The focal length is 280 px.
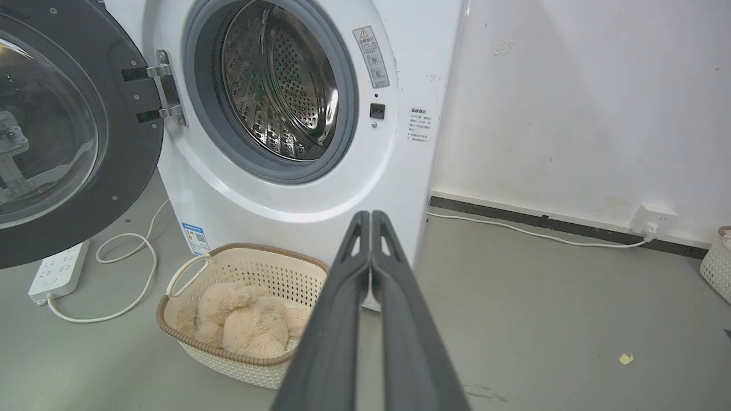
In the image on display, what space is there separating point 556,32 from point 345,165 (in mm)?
682

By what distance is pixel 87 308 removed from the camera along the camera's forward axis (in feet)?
2.16

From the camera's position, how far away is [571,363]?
59.1 centimetres

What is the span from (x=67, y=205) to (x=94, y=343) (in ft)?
1.12

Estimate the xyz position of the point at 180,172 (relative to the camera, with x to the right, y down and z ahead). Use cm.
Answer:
(-41.1, -6.7, 62.1)

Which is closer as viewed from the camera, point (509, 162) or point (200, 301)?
point (200, 301)

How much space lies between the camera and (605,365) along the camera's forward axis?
58.6 cm

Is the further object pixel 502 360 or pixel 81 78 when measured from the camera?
pixel 502 360

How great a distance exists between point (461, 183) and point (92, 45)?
98.3cm

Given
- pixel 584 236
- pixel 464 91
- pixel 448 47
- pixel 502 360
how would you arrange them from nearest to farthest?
pixel 448 47 < pixel 502 360 < pixel 464 91 < pixel 584 236

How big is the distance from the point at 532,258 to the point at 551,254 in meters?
0.08

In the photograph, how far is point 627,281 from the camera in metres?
0.79

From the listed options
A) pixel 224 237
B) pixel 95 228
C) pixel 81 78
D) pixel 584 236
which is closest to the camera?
pixel 81 78

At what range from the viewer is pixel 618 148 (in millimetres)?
792

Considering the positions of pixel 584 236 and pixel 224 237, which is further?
pixel 584 236

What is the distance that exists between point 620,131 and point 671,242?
44.0 cm

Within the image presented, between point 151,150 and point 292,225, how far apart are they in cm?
30.3

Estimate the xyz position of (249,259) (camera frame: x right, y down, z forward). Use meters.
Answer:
(-0.270, 0.134, 0.657)

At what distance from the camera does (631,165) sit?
80.4cm

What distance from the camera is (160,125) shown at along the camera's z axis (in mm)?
528

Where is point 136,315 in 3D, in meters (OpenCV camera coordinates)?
(-0.544, 0.270, 0.650)

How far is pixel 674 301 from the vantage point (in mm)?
722

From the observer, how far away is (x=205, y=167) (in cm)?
60.9
